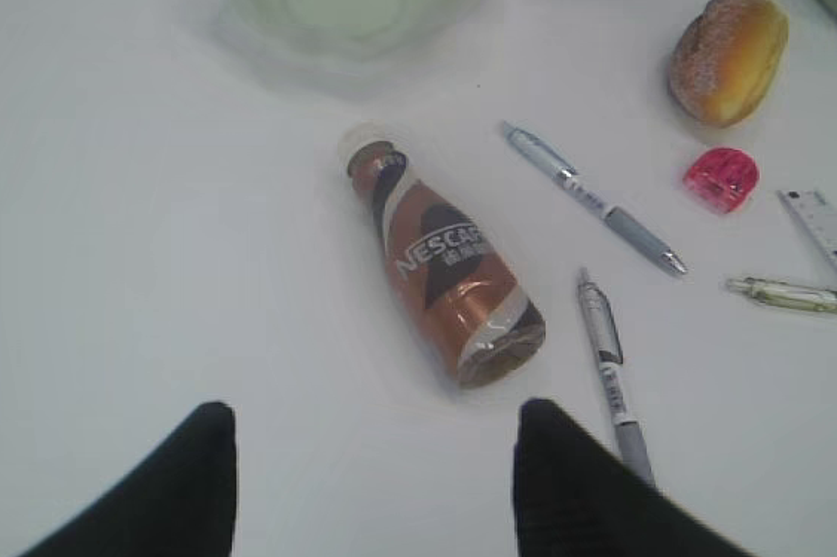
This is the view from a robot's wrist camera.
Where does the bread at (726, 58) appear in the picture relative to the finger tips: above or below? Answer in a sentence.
In the picture, the bread at (726, 58) is above the finger tips.

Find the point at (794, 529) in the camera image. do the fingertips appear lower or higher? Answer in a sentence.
In the camera image, the fingertips appear higher than the point at (794, 529).

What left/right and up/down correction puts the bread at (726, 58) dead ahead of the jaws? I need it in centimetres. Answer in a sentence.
In the wrist camera view, aligning the jaws with the bread at (726, 58) takes a move of 22.4 centimetres to the right and 2.5 centimetres up.

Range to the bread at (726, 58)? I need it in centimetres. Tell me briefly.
The bread at (726, 58) is at a depth of 46.5 centimetres.

